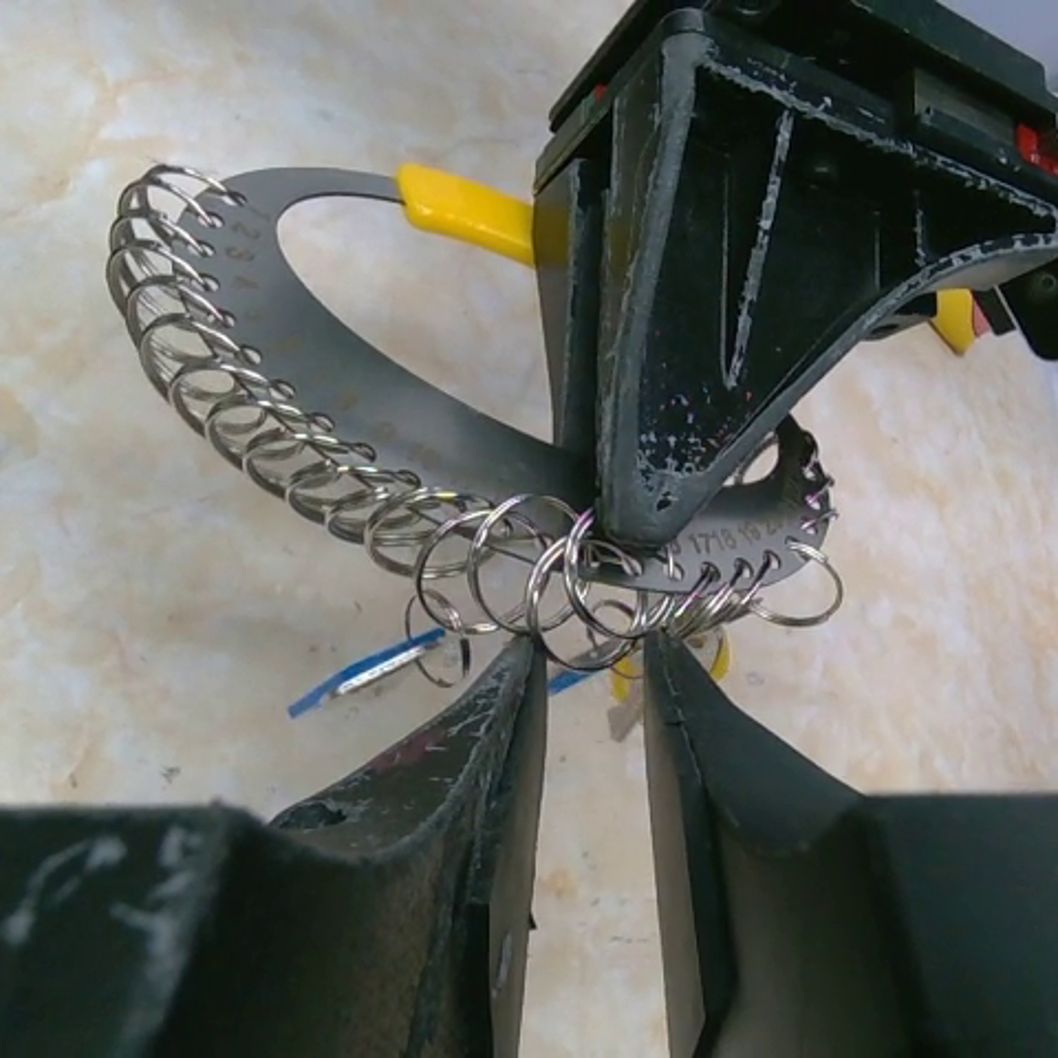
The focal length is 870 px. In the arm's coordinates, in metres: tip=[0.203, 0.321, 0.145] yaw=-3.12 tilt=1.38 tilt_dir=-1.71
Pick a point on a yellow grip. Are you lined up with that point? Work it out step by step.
Yellow grip: pixel (468, 212)
Where the gripper would land if lowered vertically: (297, 764)
Gap right in the image ≈ -0.029 m (as if seen from straight overhead; perspective puts the point's pixel right of the landing spot)
Gap up in the image ≈ 0.091 m
Image right, in the arm's axes = (cos(yaw), sin(yaw)) = (cos(-3.12), sin(-3.12)) = (-1.000, -0.022)
Image up, in the arm's axes = (-sin(yaw), cos(yaw)) = (0.022, -1.000)
Move = gap right · image right + gap up · image up = -0.029 · (-1.000, -0.022) + 0.091 · (0.022, -1.000) = (0.031, -0.090) m
New position = tip + move = (0.203, 0.321) + (0.031, -0.090) = (0.234, 0.231) m
Length of the move = √(0.031² + (-0.090)²) = 0.095 m
Lined up (within 0.02 m)? 0.095 ≥ 0.02, so no
